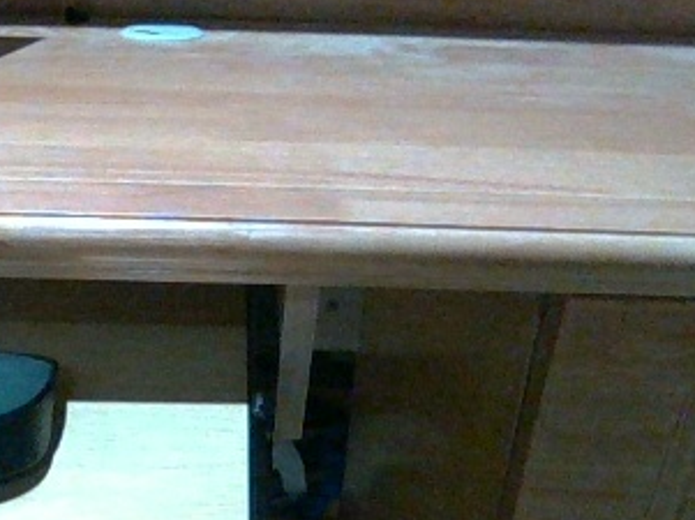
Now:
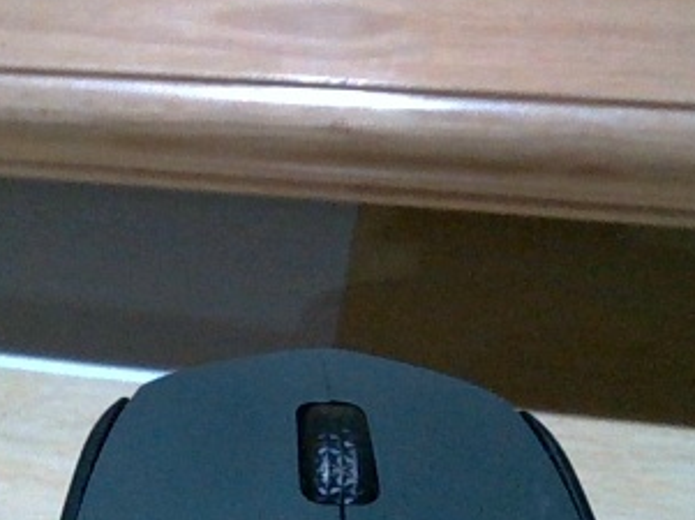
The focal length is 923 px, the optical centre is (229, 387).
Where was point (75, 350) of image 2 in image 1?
out of view
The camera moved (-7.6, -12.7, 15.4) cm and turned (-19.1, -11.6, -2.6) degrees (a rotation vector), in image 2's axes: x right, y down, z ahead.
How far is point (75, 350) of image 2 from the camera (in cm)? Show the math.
Match in image 1: out of view, so can't triangulate
Estimated depth: about 23.5 cm
